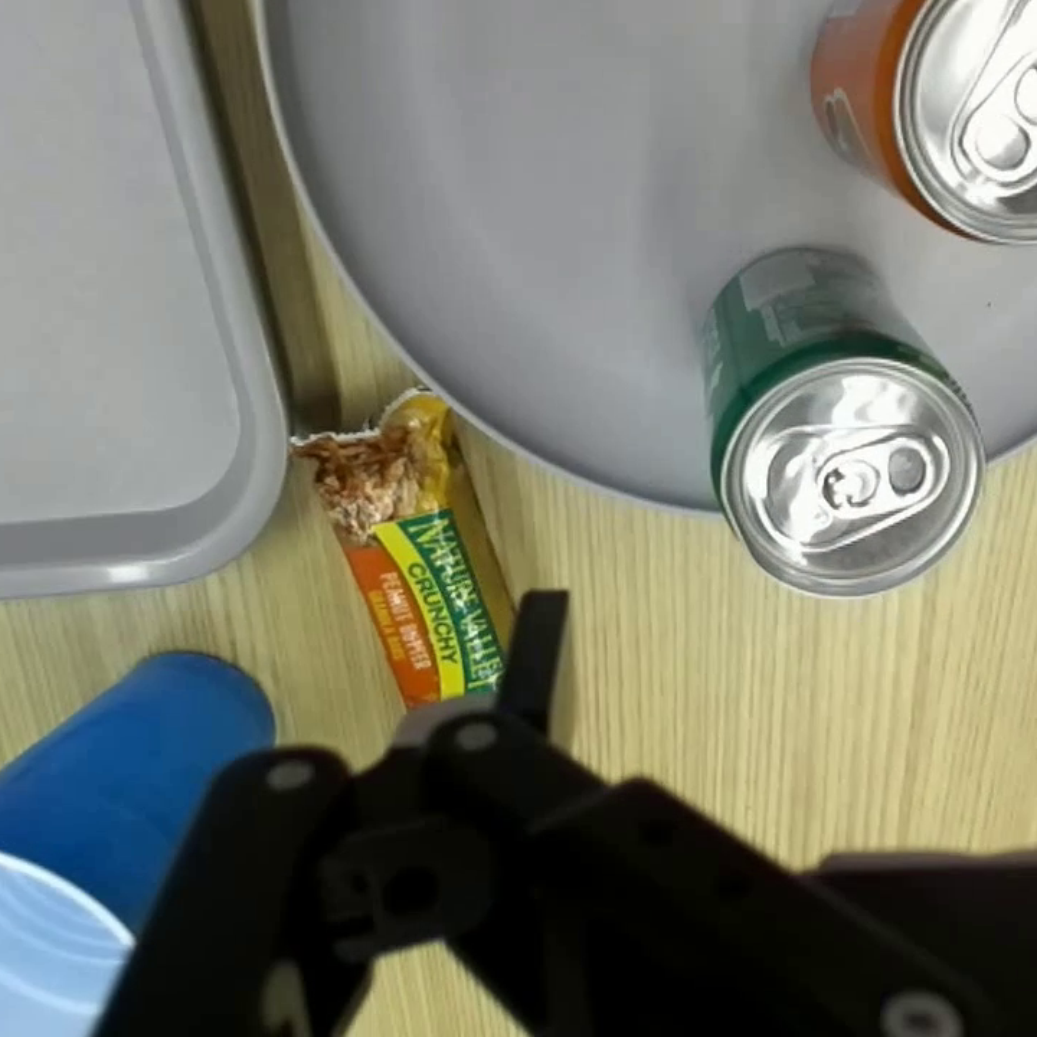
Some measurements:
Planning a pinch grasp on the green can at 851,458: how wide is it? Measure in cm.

I'd say 5.2 centimetres.

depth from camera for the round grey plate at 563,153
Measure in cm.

Maybe 29.1 centimetres.

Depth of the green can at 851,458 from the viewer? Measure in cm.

It's 21.4 centimetres away.

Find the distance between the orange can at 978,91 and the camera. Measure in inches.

Roughly 7.3 inches.

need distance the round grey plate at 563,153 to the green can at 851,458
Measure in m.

I get 0.135 metres.

